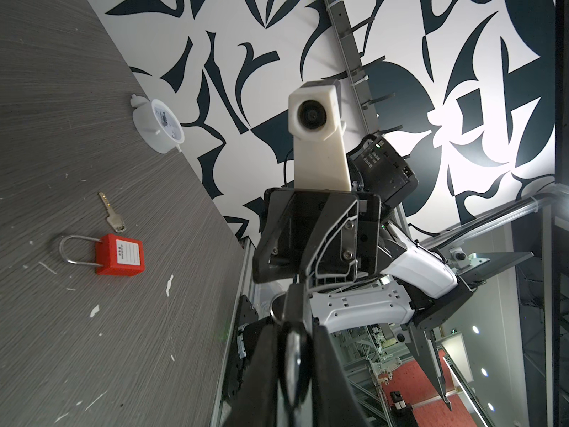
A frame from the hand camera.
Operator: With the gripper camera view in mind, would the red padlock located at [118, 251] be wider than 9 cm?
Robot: No.
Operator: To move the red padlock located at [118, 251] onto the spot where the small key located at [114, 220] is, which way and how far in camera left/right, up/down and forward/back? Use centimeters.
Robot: left 3.0, up 3.1, forward 3.3
